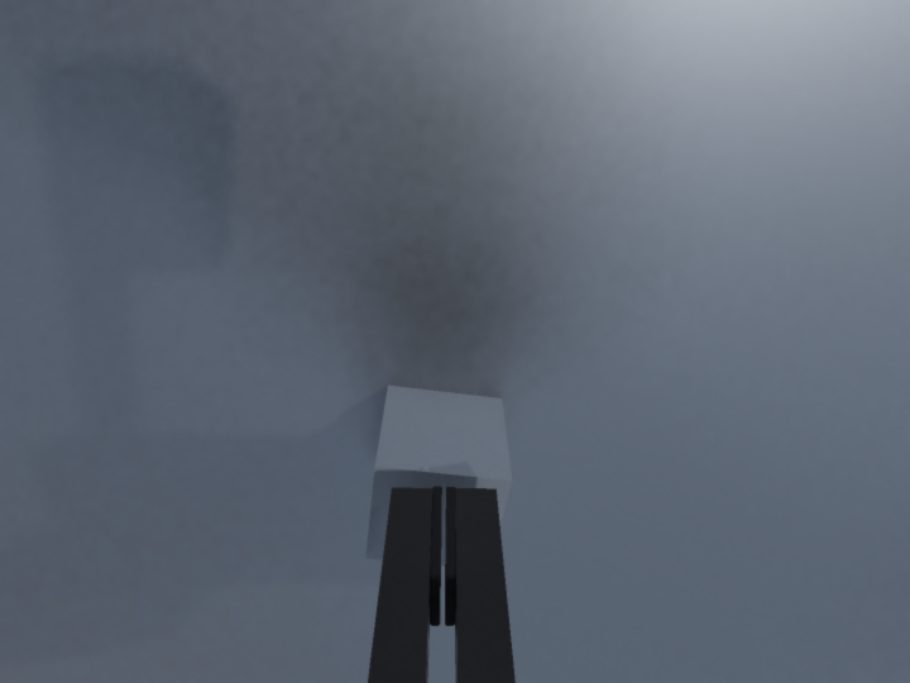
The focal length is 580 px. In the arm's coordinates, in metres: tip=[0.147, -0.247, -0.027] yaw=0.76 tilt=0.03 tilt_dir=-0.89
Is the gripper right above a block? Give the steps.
Block: at (437, 452)
Where the gripper would land: (444, 485)
Gap right in the picture ≈ -0.002 m
Gap up in the picture ≈ 0.004 m
Picture right, in the arm's axes = (cos(yaw), sin(yaw)) = (cos(0.76), sin(0.76)) = (0.725, 0.689)
Picture up, in the arm's axes = (-sin(yaw), cos(yaw)) = (-0.689, 0.725)
Move = gap right × picture right + gap up × picture up = -0.002 × (0.725, 0.689) + 0.004 × (-0.689, 0.725) = (-0.004, 0.002) m
Goal = tip + move = (0.147, -0.247) + (-0.004, 0.002) = (0.143, -0.245) m
Length of the move = √((-0.004)² + 0.002²) = 0.004 m
Lined up (within 0.02 m)? 0.004 < 0.02, so yes
